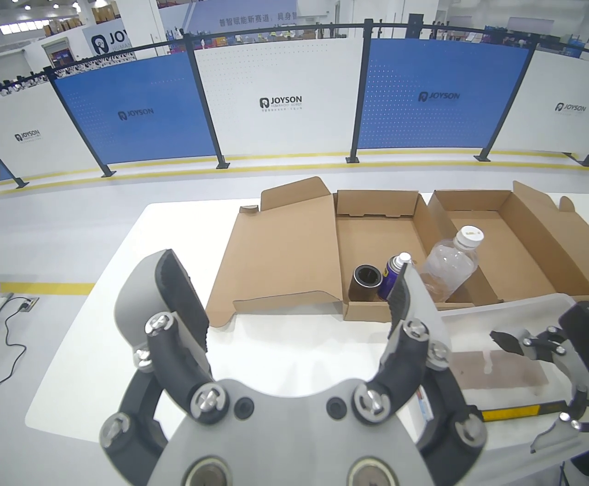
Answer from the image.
<question>Assess if the point at (388, 272) is at a larger distance from the camera than the point at (169, 51). Return a boolean.</question>
<answer>false</answer>
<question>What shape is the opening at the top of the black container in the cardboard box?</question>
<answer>The opening is round.</answer>
<question>Tell which is farther away: the point at (87, 107) or the point at (190, 265). Answer in a sentence.</question>
<answer>Ranking the point at (87, 107) and the point at (190, 265) by depth, the farther comes out as the point at (87, 107).</answer>
<question>So is the black cylinder at (365, 281) further from the camera than 0.18 m, would you say? Return a boolean.</question>
<answer>true</answer>
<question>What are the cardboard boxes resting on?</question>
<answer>The cardboard boxes are resting on a white table.</answer>
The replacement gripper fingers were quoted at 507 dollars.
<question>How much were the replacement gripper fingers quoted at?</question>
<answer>They were quoted at 507 dollars.</answer>
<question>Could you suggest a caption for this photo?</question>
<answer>A robot gripper reaches over a white table with open cardboard boxes, in front of a row of blue and white barrier panels.</answer>
